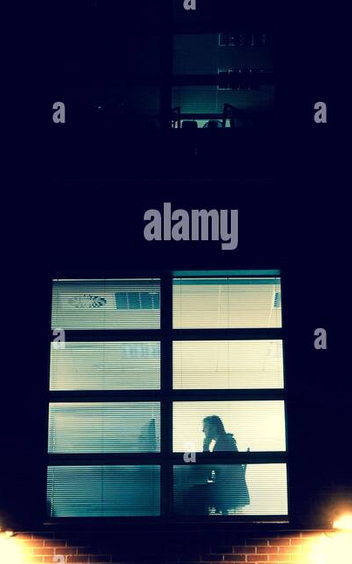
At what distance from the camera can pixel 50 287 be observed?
11.2 m

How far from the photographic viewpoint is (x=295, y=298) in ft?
36.1

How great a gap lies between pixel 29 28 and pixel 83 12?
67cm

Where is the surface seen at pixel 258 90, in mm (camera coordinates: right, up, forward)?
(922, 2150, 12022)

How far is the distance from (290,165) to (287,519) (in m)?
3.75

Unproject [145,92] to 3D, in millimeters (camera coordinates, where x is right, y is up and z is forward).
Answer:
(-345, 2118, 12025)

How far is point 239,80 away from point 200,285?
2475 mm

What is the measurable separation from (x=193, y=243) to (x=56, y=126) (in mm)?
2078

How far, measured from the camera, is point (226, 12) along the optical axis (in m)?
12.4

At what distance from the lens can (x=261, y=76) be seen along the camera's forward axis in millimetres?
12074

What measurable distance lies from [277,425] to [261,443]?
244mm

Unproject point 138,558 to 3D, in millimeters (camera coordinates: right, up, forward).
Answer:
(-345, -2584, 10113)

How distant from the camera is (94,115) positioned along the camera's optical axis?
39.1 ft

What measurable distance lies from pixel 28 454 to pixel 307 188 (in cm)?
399

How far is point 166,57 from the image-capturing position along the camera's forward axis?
12187 millimetres

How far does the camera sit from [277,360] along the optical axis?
10.9 meters

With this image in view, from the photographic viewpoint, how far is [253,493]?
34.3 feet

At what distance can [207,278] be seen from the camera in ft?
37.0
